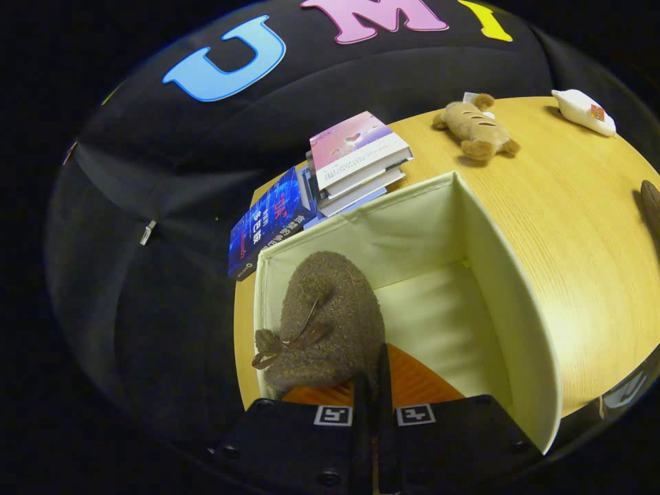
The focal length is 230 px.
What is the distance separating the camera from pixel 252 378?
35.3 cm

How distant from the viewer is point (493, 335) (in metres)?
0.191

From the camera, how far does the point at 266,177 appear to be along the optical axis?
72.0 centimetres

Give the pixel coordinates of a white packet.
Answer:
(584,111)

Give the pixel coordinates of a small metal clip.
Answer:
(148,232)

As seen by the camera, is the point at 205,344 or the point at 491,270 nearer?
the point at 491,270

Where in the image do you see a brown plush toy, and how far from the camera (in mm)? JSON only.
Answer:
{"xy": [478, 127], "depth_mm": 283}

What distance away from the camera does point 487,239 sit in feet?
0.444

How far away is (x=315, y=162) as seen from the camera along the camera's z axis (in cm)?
38.7

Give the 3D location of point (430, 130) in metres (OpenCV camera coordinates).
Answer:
(0.223, -0.332, 0.436)

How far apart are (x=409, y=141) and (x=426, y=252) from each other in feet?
1.189

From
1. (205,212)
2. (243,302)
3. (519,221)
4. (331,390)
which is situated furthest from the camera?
(205,212)

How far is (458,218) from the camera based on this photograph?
0.620ft

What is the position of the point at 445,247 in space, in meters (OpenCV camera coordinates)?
(0.131, 0.000, 0.232)

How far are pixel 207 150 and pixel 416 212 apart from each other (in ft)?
2.289

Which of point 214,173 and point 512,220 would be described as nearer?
point 512,220

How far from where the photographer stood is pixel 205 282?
2.532 feet

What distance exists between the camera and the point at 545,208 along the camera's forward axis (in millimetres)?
219

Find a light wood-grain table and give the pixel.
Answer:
(568, 227)

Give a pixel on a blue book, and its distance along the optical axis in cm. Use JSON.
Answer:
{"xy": [268, 230], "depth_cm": 45.0}

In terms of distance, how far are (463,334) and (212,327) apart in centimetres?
79.2

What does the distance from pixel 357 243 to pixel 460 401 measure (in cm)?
18.0
